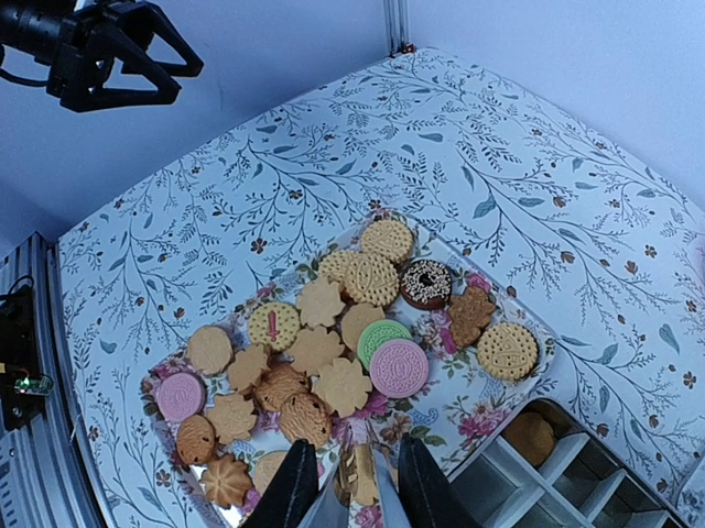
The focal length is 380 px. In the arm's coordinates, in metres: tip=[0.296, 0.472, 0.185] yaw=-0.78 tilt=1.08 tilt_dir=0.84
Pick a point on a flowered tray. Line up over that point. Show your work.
Flowered tray: pixel (464, 404)
Going straight down, the gripper lands at: (384, 482)
Offset right in the image ≈ 0.062 m
Offset up in the image ≈ 0.053 m
Image right, in the arm's axes = (cos(yaw), sin(yaw)) = (cos(-0.78), sin(-0.78)) = (0.711, -0.703)
Image up, in the arm's axes = (-sin(yaw), cos(yaw)) = (0.703, 0.711)
Move = offset right · image right + offset up · image up = 0.062 · (0.711, -0.703) + 0.053 · (0.703, 0.711) = (0.081, -0.006) m
Target = tip + move = (0.296, 0.472) + (0.081, -0.006) = (0.377, 0.466) m
Distance to move = √(0.081² + (-0.006)²) = 0.081 m
Already lined up (within 0.02 m)? 0.081 ≥ 0.02, so no
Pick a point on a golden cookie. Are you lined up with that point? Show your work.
Golden cookie: pixel (209, 349)
Going straight down, the gripper lands at: (384, 482)
Offset right in the image ≈ -0.137 m
Offset up in the image ≈ 0.103 m
Image right, in the arm's axes = (cos(yaw), sin(yaw)) = (cos(-0.78), sin(-0.78)) = (0.711, -0.703)
Image up, in the arm's axes = (-sin(yaw), cos(yaw)) = (0.703, 0.711)
Move = offset right · image right + offset up · image up = -0.137 · (0.711, -0.703) + 0.103 · (0.703, 0.711) = (-0.025, 0.170) m
Target = tip + move = (0.296, 0.472) + (-0.025, 0.170) = (0.271, 0.642) m
Distance to move = √((-0.025)² + 0.170²) = 0.172 m
Lined up (within 0.02 m)? 0.172 ≥ 0.02, so no
